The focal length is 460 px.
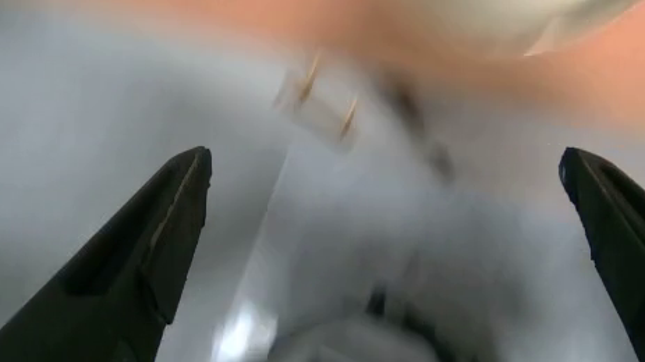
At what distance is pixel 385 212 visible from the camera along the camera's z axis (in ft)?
3.148

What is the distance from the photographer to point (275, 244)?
106.1cm

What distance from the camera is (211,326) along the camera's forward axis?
1.040 meters

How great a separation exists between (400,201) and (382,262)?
135 mm

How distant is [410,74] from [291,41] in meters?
0.074

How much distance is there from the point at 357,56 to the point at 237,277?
888 millimetres

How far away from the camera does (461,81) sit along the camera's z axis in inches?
8.89

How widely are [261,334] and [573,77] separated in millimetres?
975

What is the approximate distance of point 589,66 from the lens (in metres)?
0.203

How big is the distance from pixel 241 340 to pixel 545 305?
2.189 feet

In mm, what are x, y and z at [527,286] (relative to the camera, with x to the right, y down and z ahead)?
(386, 198, 830)

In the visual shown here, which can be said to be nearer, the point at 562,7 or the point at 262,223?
the point at 562,7

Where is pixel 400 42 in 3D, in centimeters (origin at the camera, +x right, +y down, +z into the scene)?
(4.2, -7.5, 24.1)

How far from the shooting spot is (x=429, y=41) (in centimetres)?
23.5

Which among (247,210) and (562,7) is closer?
(562,7)

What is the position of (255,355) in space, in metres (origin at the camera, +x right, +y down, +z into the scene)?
(-0.148, 0.396, 1.046)

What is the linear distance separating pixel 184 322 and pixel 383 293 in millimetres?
429

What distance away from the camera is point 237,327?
1083mm

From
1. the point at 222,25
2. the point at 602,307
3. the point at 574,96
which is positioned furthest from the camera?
the point at 602,307

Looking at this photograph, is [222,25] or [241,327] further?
[241,327]

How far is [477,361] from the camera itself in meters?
0.856

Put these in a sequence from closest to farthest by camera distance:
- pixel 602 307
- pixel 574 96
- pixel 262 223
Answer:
pixel 574 96
pixel 602 307
pixel 262 223

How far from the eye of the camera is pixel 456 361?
866mm
